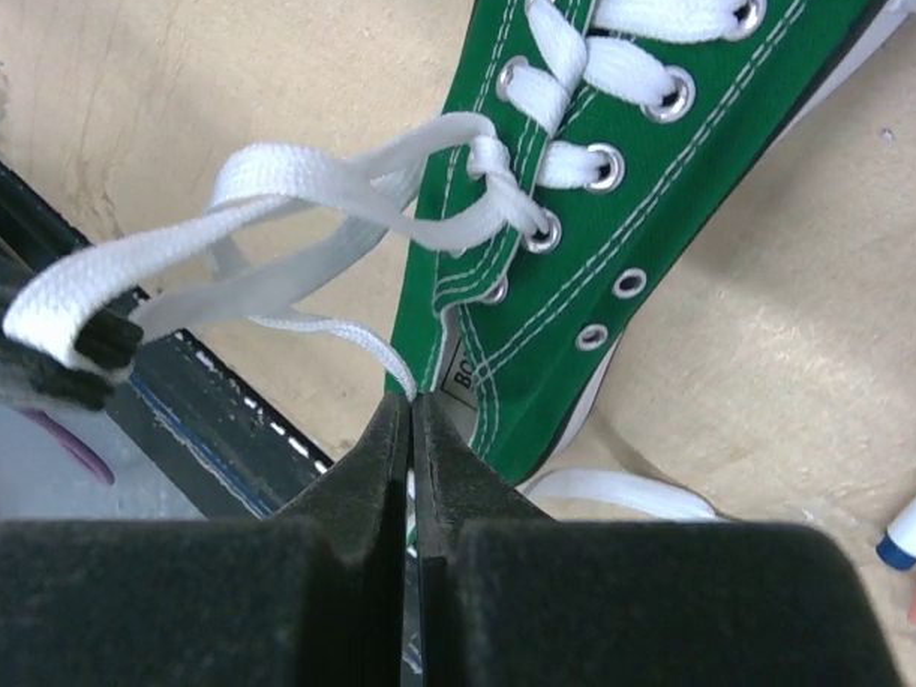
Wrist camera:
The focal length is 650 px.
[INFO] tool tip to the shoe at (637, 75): 3.2in
